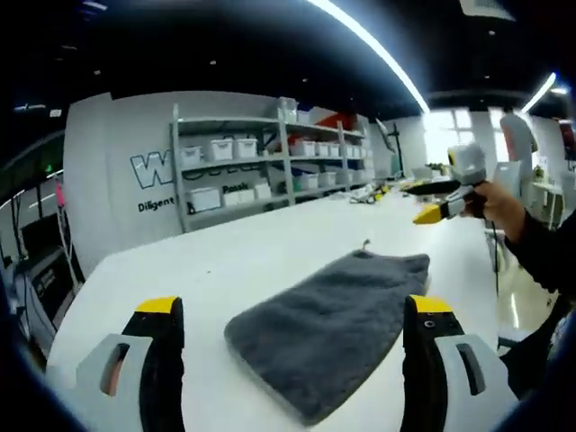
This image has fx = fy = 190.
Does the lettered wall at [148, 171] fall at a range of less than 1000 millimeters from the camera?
No.
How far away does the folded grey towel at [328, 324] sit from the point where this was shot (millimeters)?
205 millimeters.
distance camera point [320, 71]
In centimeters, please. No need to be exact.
255 centimeters.
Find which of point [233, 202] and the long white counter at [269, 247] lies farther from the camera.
Point [233, 202].
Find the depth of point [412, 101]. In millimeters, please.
3724 millimeters.
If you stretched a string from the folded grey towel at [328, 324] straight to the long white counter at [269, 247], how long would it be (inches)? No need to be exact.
16 inches.
